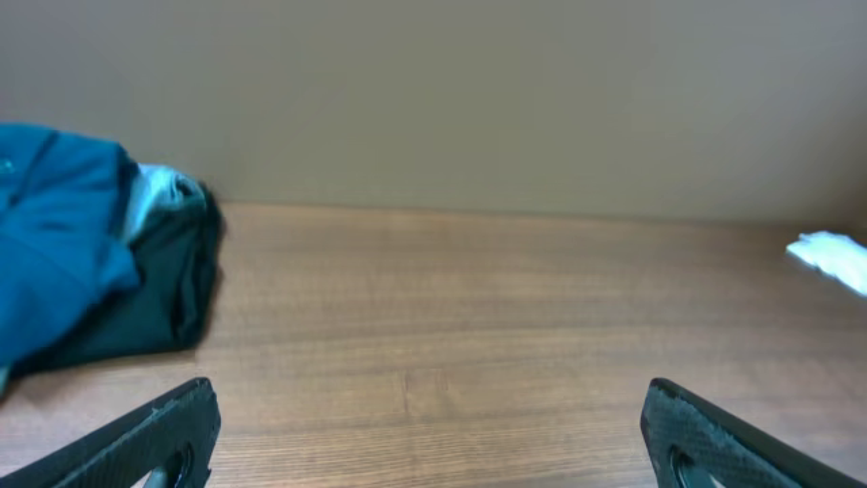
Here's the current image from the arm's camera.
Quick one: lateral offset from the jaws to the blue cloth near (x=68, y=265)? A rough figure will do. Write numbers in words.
Twenty-eight centimetres to the left.

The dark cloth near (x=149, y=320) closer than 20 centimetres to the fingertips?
No.

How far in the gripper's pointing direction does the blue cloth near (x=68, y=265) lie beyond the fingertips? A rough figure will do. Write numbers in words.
Twenty-two centimetres.

